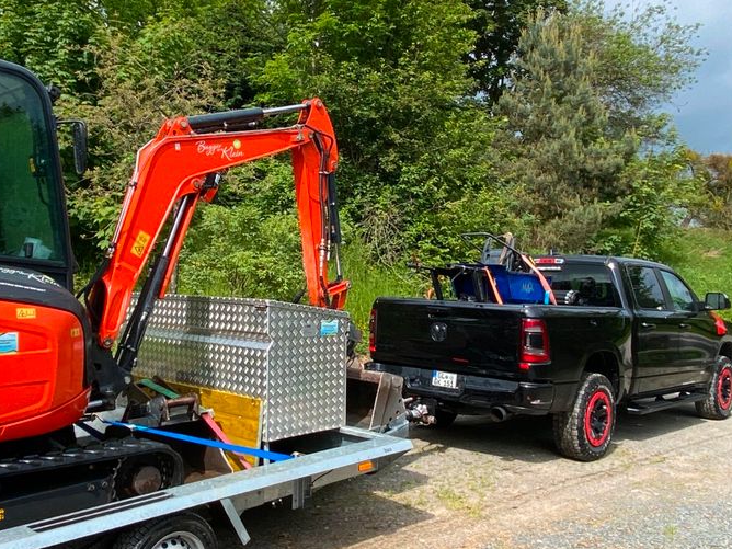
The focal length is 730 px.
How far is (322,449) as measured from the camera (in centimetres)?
536

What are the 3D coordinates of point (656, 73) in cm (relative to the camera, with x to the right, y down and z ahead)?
(916, -632, 2351)

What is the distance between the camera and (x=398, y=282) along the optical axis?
13.6 m

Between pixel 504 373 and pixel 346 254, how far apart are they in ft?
21.4

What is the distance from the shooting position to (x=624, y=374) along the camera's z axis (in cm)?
785

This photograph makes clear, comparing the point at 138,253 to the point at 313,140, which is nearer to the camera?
the point at 138,253

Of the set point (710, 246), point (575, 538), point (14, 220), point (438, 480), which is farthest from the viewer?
point (710, 246)

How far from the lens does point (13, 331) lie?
11.1 ft

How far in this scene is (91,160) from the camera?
12.0m

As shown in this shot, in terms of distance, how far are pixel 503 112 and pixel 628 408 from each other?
15.4 meters

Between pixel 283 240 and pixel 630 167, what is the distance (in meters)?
12.9

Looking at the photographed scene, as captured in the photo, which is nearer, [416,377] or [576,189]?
[416,377]

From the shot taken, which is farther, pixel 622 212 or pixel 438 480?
pixel 622 212

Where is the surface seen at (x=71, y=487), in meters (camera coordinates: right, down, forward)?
(-1.53, 1.10, 3.75)

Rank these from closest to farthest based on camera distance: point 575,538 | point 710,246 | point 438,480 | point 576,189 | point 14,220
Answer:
point 14,220
point 575,538
point 438,480
point 576,189
point 710,246

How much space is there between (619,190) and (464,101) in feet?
16.6

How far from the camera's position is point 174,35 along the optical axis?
13376 millimetres

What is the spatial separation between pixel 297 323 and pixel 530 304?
3.41 m

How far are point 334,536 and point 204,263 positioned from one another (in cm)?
655

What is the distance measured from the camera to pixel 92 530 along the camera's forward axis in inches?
133

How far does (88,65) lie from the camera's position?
12.9 meters

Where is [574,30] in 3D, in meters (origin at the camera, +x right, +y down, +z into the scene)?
(6.18, -7.25, 22.05)

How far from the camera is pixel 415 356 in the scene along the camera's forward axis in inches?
295
